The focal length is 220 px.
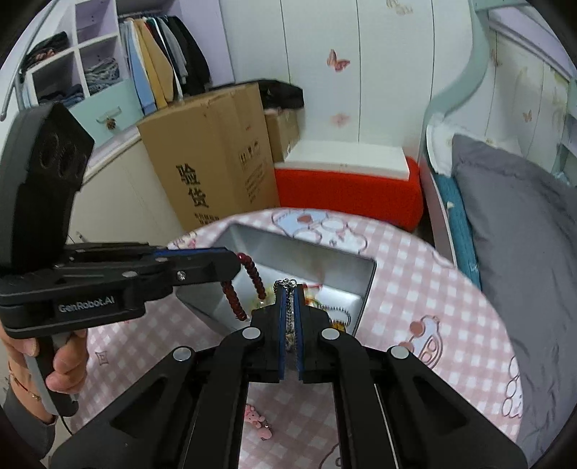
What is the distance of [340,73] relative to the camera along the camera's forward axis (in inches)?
36.57

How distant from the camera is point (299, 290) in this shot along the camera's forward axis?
0.114 metres

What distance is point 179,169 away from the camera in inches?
31.63

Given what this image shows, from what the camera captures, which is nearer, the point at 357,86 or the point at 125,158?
the point at 125,158

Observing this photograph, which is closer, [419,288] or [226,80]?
[419,288]

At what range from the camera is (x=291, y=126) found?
110.7 centimetres

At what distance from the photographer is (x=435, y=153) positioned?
2.834 ft

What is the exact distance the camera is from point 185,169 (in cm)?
79.5

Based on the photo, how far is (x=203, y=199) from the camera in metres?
0.896

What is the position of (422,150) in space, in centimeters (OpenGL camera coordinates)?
(76.3, 47.4, -102.2)

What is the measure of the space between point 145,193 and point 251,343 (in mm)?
1031

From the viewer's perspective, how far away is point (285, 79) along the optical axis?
40.90 inches

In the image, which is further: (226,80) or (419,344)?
(226,80)

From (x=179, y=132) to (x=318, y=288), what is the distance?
73.0 centimetres

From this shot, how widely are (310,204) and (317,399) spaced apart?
42.30 inches

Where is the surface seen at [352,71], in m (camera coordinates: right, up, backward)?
(0.346, 0.857, -0.905)

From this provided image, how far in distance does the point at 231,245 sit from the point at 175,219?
100.3 cm
